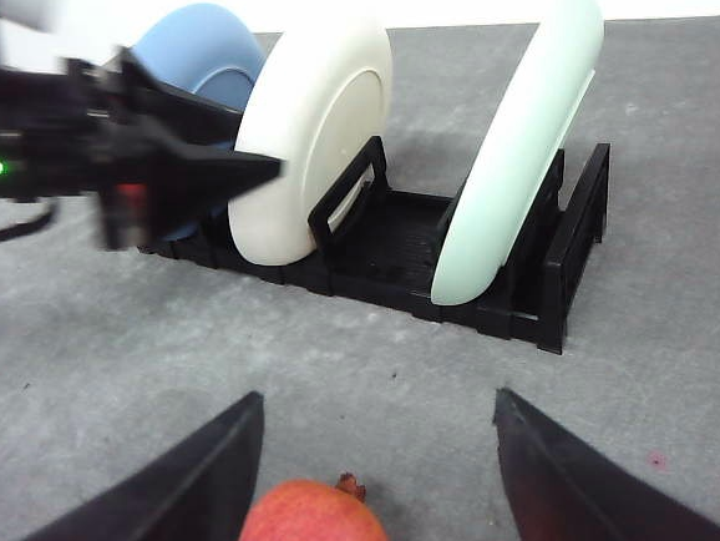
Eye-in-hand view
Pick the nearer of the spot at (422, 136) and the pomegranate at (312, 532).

The pomegranate at (312, 532)

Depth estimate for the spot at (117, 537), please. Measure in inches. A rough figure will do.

About 3 in

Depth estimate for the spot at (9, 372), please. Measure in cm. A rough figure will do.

About 47 cm

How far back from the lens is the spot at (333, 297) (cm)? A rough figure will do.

About 43 cm

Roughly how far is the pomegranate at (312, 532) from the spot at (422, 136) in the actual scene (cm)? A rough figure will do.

About 42 cm

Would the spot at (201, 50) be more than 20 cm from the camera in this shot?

Yes

